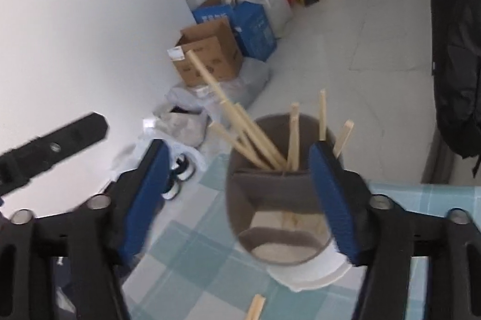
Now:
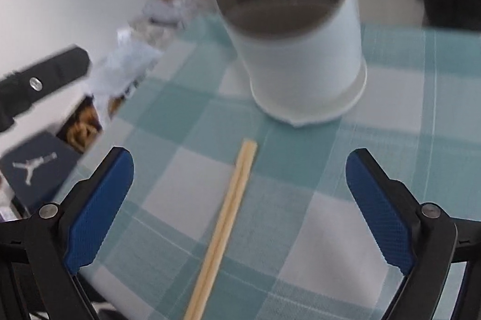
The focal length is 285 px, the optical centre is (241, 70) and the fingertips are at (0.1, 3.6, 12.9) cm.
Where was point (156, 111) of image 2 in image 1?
[184, 257]
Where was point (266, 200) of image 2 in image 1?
out of view
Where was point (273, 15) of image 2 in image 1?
[277, 235]
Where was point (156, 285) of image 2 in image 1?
out of view
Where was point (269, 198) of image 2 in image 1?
out of view
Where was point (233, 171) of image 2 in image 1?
[246, 317]
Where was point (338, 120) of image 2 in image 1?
[328, 287]
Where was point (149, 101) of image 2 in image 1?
[178, 248]
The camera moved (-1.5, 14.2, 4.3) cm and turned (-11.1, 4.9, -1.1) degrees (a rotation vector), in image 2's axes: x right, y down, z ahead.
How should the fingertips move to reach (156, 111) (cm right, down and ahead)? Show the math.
Same point in image 1: (184, 257)
Lens distortion: too large to triangulate
Estimated depth ≈ 31.5 cm
Right of the camera ≈ -9.9 cm
Down from the camera ≈ 4.7 cm
Offset = (right, down, depth) − fingertips = (-9.9, 4.7, 31.5) − (0.1, 3.6, 12.9) = (-10.0, 1.1, 18.6) cm
If I closed now, would that point be between the fingertips? no
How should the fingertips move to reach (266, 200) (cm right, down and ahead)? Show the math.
Same point in image 1: out of view, so can't triangulate
Estimated depth ≈ 20.7 cm
Right of the camera ≈ 2.0 cm
Down from the camera ≈ 10.2 cm
Offset = (right, down, depth) − fingertips = (2.0, 10.2, 20.7) − (0.1, 3.6, 12.9) = (1.9, 6.6, 7.8) cm
If I closed now, would that point be between the fingertips? no
